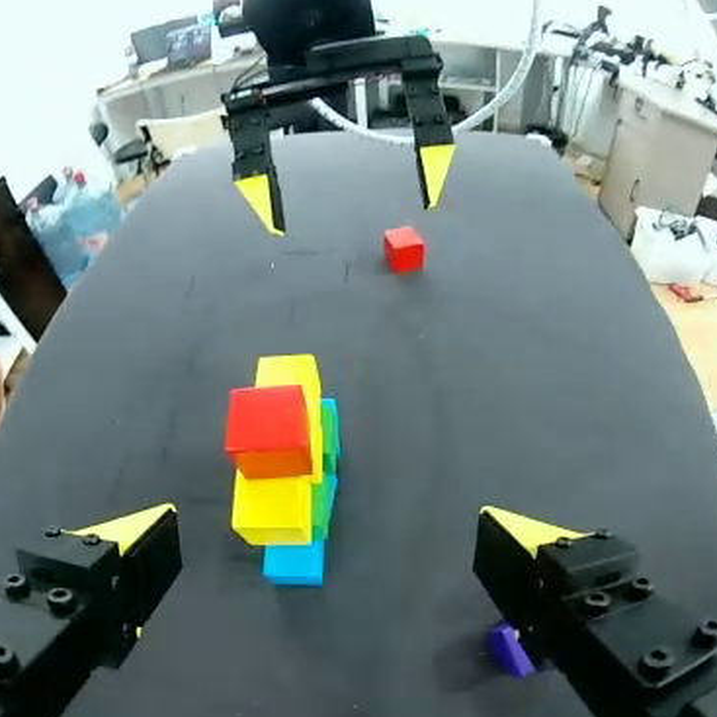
Query: I'd like to know the width of the red cube seen at (270, 426). I need it in cm. Reply in plain English.
Result: Best guess: 3.3 cm.
Query: Checking: how far is the yellow cube seen at (274, 505) from my camera right now (cm)? Reply in plain English.
Result: I'd estimate 16.6 cm.
Query: how far away is the blue cube seen at (288, 563) from the yellow cube seen at (274, 505)
I need it in cm. Reply in plain English.
Result: About 6.3 cm apart.
Query: How far away does the red cube seen at (270, 426) sit from the point where this was shot (cm)? Reply in plain English.
Result: Estimated at 15.9 cm.
